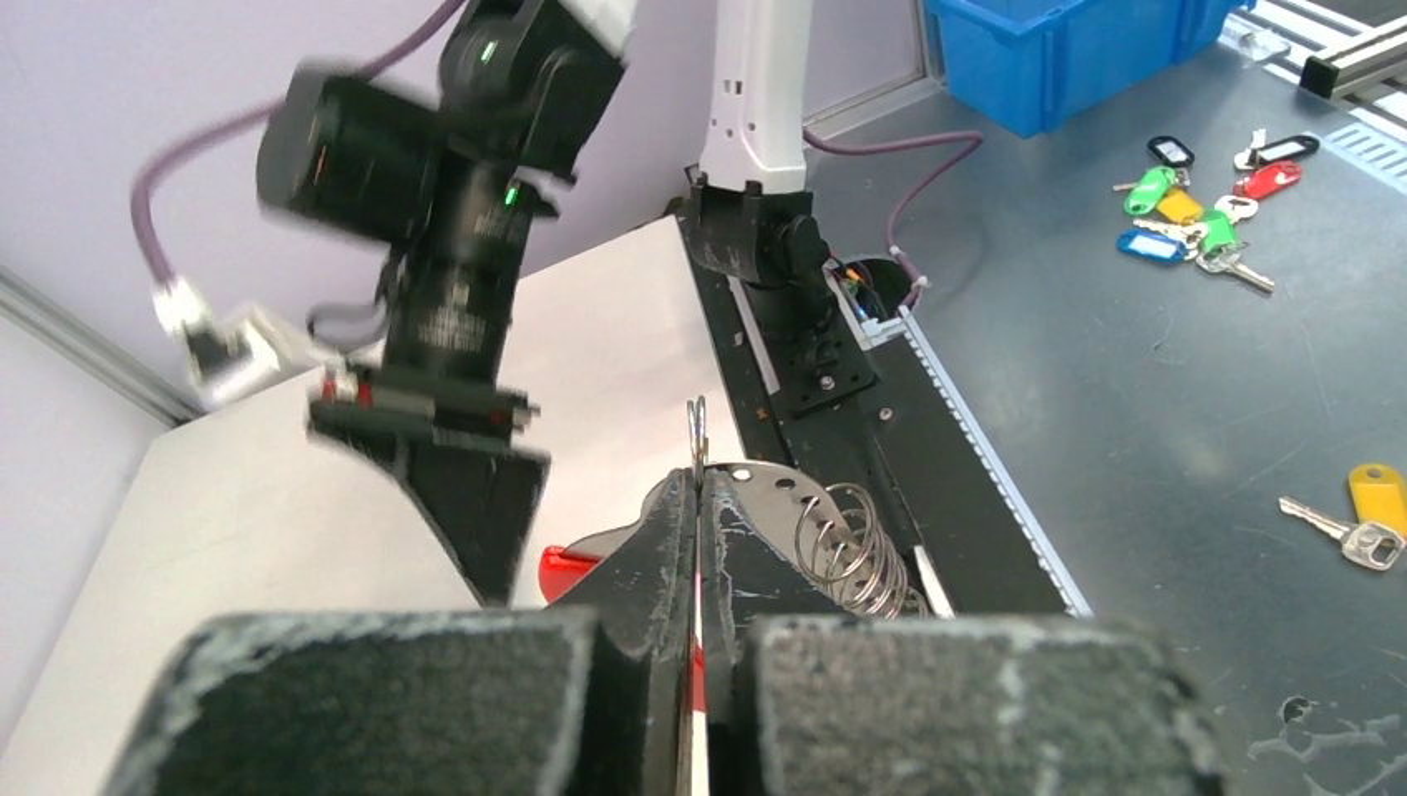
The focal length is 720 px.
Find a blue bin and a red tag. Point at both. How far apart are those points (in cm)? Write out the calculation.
Blue bin: at (1042, 57), depth ≈ 59.4 cm
Red tag: at (1281, 173), depth ≈ 53.5 cm
Gap across the image ≈ 19.2 cm
Depth gap = 59.4 - 53.5 = 5.9 cm
Straight-line distance = √(gap across the image² + depth gap²) = √(19.2² + 5.9²) = 20.1 cm
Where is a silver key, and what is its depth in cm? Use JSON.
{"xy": [1369, 546], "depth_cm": 36.6}
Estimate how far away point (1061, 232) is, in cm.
57.8
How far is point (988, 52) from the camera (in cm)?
63.7
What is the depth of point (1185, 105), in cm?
61.8
